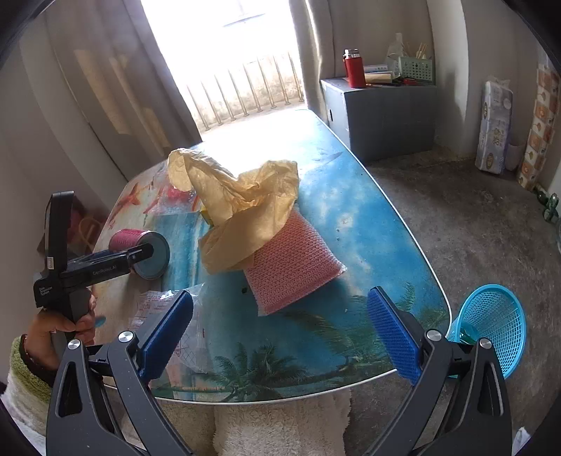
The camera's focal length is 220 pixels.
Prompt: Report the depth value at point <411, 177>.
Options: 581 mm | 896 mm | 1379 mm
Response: 896 mm

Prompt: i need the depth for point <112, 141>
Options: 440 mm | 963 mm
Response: 963 mm

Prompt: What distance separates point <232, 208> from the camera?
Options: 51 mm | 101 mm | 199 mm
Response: 199 mm

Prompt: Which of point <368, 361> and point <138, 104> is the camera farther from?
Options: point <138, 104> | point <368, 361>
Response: point <138, 104>

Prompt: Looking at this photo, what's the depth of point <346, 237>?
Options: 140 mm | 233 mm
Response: 233 mm

